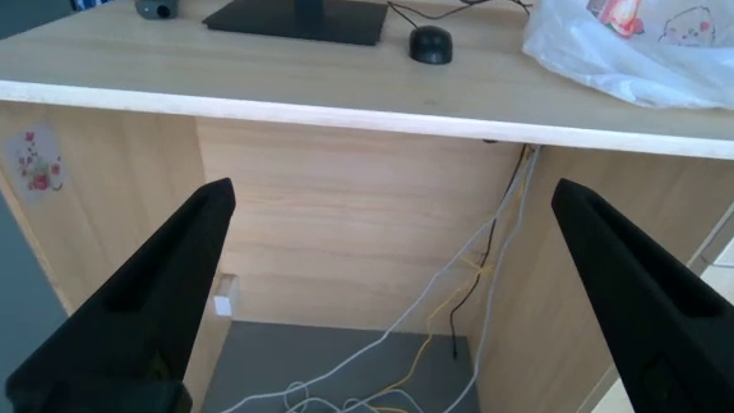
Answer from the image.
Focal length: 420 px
the spot at pixel column 709, row 60 distance from lens:
340 mm
range the spot at pixel column 340, row 226 to the spot at pixel column 709, row 60:
740 mm
the spot at pixel column 116, row 408 depth value:
63 mm
range to the spot at pixel column 114, row 244:
598 mm
farthest of the spot at pixel column 340, row 226 and the spot at pixel column 651, row 102:
The spot at pixel column 340, row 226
the spot at pixel column 193, row 37 range from camera:
469 mm
